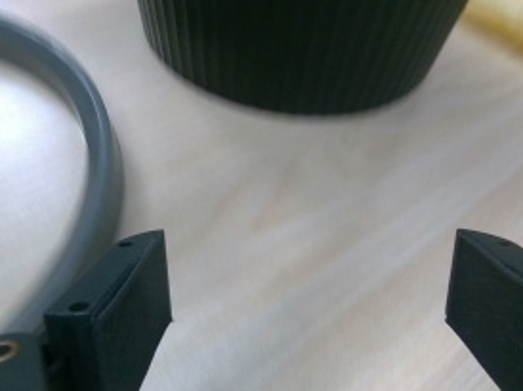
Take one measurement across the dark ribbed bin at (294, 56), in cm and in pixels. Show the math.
True size ≈ 15.5 cm
Edges: (163, 57), (434, 57)
Apparent size = 434 - 163 = 271 px
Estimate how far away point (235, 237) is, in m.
0.183
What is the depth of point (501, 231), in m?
0.203
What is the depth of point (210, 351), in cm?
15.4
